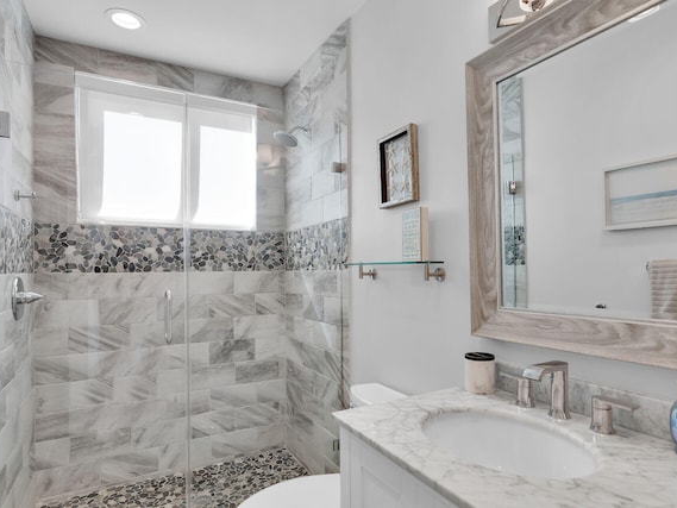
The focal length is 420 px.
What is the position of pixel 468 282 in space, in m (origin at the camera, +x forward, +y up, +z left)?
(1.40, -0.10, -0.44)

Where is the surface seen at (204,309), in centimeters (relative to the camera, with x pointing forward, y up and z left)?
(216, -29, 69)

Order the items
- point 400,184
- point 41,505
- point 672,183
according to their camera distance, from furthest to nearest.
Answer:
point 41,505 → point 400,184 → point 672,183

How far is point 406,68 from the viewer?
1.72m

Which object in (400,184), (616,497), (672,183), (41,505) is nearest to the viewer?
(616,497)

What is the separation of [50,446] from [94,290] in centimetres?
79

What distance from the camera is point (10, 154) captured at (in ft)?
5.74

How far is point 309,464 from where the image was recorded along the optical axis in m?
2.20

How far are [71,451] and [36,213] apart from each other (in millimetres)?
1205

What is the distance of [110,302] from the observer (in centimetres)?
220

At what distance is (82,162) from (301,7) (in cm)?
135

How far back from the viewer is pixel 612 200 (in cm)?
102

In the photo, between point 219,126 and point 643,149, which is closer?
point 643,149

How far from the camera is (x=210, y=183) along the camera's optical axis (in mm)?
2114

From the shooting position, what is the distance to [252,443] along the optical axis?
2173 mm

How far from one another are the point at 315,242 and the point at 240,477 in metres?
1.25

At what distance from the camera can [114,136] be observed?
2219 mm

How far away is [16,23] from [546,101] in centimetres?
233

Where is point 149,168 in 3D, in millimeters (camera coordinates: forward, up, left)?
(2279, 466, 1028)

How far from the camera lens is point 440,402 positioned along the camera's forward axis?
1211mm

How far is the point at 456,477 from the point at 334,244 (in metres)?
1.49

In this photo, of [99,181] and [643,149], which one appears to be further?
[99,181]

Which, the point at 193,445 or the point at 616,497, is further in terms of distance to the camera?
the point at 193,445
